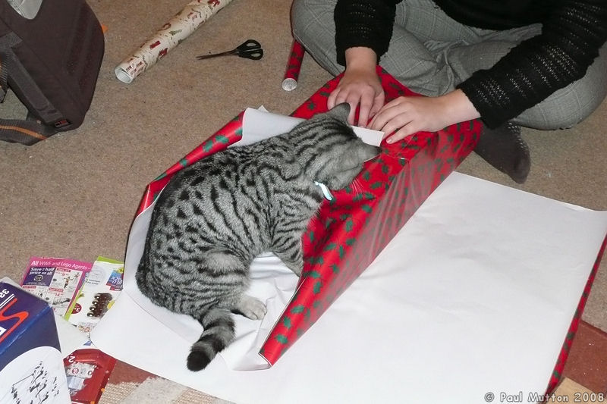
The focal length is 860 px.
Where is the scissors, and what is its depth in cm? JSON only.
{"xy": [240, 51], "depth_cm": 189.6}
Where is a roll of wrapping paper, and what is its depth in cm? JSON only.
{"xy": [293, 67], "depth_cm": 184.1}
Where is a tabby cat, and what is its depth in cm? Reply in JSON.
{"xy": [243, 221], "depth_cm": 143.5}
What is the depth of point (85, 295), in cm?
154.8
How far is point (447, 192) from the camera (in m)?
1.66
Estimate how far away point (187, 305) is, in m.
1.44
